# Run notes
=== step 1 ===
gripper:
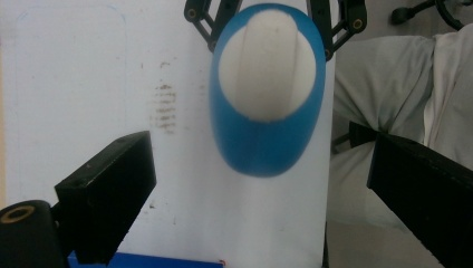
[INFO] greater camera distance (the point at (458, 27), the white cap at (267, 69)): The point at (458, 27).
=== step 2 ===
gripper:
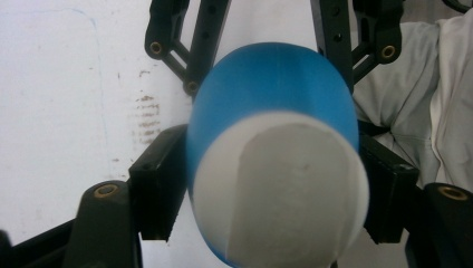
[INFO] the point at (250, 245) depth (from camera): 66 millimetres.
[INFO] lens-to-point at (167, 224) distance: 79 millimetres.
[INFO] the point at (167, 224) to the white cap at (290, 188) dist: 43 millimetres.
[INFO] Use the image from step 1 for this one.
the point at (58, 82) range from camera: 367 millimetres.
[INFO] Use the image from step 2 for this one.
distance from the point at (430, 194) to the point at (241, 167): 54 millimetres.
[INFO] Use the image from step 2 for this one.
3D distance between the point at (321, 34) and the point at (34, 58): 383 millimetres.
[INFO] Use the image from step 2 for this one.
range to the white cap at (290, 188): 64 millimetres.
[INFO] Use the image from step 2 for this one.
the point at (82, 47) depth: 314 millimetres.
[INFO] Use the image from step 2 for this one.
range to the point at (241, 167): 64 millimetres.
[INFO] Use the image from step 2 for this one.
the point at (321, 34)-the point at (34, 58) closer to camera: The point at (321, 34).
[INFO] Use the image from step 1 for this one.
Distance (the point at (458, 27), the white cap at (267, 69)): 1116 millimetres.
